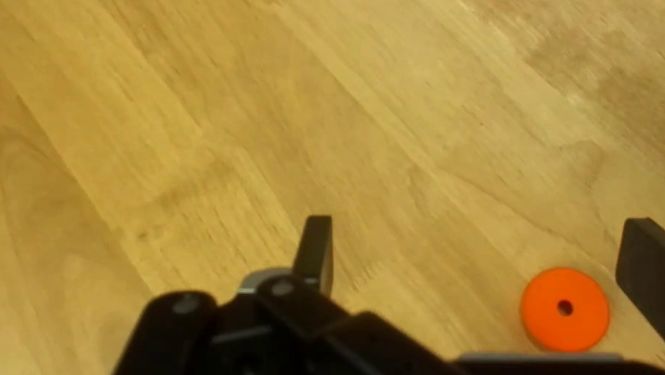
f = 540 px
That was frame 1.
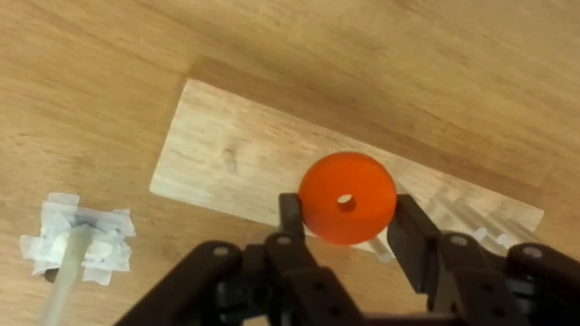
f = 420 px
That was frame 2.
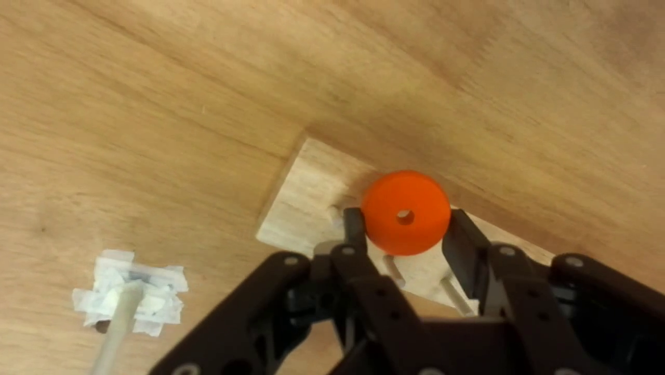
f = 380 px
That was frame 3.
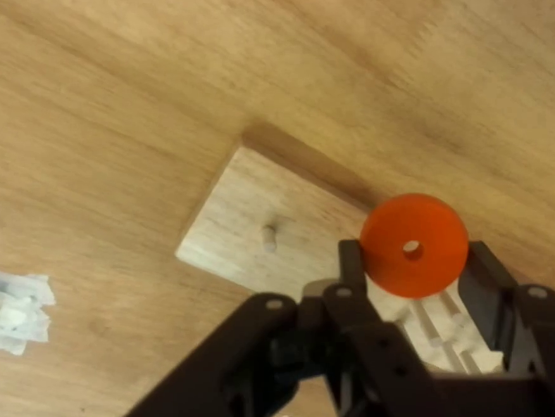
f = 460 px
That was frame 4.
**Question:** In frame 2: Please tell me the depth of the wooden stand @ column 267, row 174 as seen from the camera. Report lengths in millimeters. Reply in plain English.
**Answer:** The camera is 200 mm from the wooden stand @ column 267, row 174.

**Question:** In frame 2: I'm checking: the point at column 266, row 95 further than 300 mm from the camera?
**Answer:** no

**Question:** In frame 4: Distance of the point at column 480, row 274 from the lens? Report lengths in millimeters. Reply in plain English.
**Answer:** It's roughly 141 mm from the lens.

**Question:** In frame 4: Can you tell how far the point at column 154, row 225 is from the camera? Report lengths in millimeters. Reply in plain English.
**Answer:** Its depth is about 193 mm.

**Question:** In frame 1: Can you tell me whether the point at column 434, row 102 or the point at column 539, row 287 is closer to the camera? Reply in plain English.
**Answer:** The point at column 539, row 287 is the nearer one.

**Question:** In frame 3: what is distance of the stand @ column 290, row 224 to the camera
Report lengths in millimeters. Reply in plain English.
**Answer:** I'd estimate 183 mm.

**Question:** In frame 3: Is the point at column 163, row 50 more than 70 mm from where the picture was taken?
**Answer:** yes

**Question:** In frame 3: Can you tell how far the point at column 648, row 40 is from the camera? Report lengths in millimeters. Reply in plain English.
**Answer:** Maybe 192 mm.

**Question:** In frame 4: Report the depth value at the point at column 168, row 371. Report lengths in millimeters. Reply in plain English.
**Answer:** I'd estimate 228 mm.

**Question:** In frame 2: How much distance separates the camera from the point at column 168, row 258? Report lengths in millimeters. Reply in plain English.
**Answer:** Its depth is about 208 mm.

